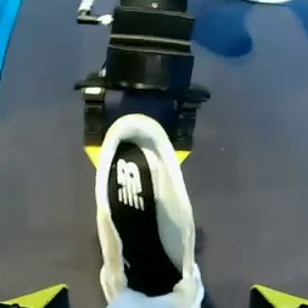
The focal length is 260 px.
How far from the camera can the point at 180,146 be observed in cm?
27.7

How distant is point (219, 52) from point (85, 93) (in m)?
0.245

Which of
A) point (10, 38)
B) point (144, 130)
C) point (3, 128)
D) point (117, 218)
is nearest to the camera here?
point (144, 130)

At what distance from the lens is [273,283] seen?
11.53 inches

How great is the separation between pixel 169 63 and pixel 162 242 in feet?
0.647

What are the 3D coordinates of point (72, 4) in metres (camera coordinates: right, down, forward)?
(-0.155, -0.293, 0.418)

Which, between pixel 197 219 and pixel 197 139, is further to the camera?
pixel 197 139

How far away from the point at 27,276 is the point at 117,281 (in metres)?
0.163

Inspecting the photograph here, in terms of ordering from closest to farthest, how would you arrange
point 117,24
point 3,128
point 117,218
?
1. point 117,24
2. point 117,218
3. point 3,128

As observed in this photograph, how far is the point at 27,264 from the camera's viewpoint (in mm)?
294

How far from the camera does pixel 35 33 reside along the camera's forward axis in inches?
15.67

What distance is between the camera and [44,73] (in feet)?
1.222

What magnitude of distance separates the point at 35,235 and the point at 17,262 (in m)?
0.049

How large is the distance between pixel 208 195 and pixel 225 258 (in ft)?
0.282

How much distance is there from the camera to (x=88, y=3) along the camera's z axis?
0.695 ft

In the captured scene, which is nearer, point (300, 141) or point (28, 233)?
point (28, 233)

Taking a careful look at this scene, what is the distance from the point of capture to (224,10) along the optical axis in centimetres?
41.7

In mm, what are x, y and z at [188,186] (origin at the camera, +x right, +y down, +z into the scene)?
(44, 42, 327)

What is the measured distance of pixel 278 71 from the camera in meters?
0.383

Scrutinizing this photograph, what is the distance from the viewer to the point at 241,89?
370mm

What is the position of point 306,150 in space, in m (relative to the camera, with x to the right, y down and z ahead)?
(0.232, -0.013, 0.346)

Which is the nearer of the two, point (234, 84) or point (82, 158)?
point (82, 158)

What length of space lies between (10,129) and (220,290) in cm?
37.7
